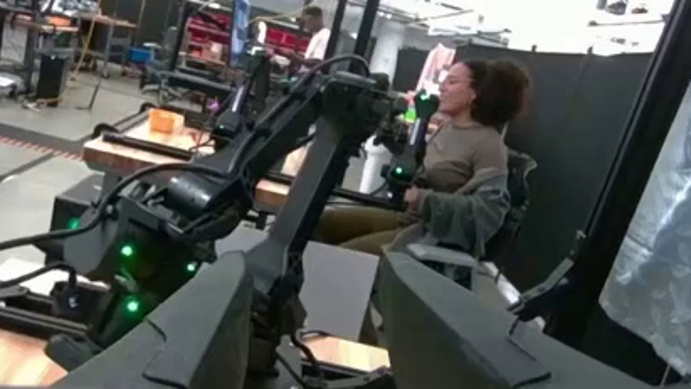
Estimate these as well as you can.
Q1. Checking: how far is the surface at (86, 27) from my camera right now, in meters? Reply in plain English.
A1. I'd estimate 5.32 meters.

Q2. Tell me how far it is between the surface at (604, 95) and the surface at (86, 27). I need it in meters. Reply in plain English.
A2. Around 4.75 meters.

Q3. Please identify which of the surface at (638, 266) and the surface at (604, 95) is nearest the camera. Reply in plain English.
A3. Looks like the surface at (638, 266).

